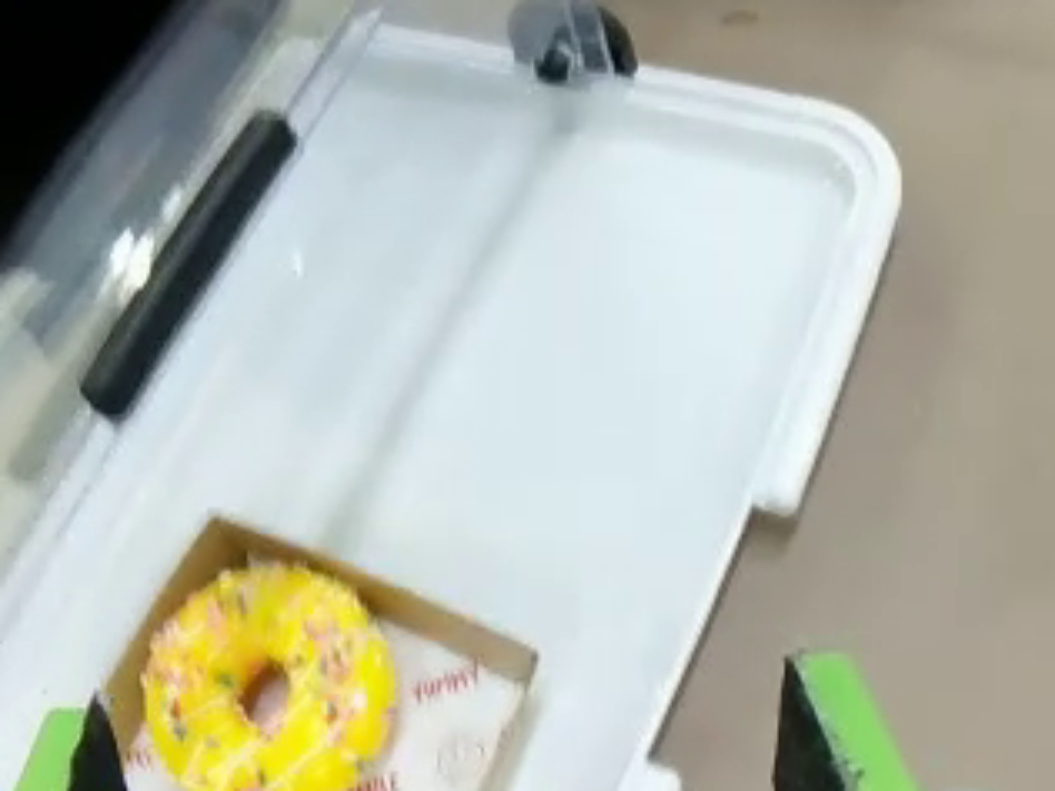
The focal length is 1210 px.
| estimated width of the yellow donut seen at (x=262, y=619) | 8.9 cm |
